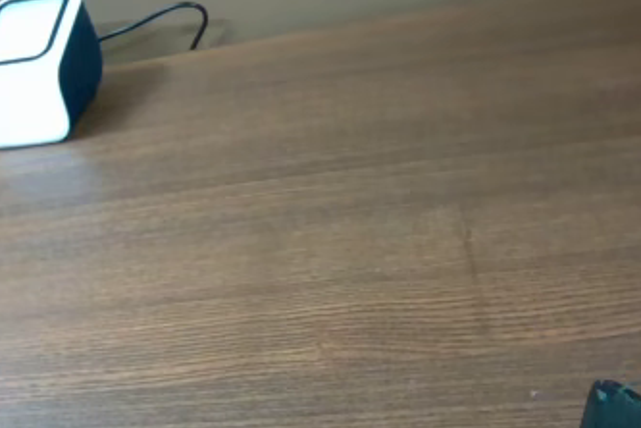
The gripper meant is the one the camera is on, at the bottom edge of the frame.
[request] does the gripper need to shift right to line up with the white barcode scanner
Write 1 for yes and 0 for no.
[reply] 0
